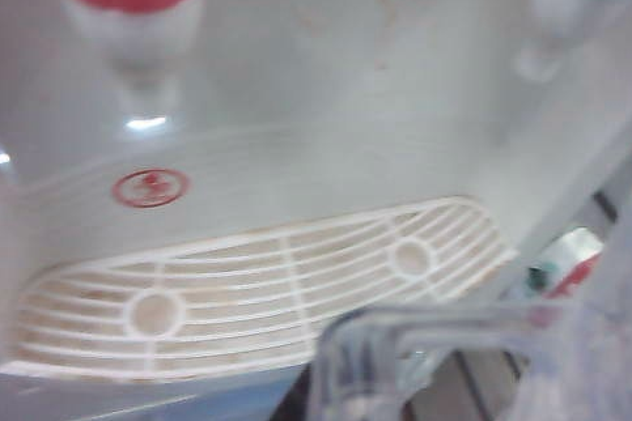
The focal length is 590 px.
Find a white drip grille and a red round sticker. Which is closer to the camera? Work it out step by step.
White drip grille: pixel (241, 302), depth ~ 26.7 cm
Red round sticker: pixel (152, 187), depth ~ 23.4 cm
Compare the depths: 23.4 < 26.7
Answer: red round sticker
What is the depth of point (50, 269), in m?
0.25
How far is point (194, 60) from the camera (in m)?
0.19
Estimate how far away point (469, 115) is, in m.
0.26
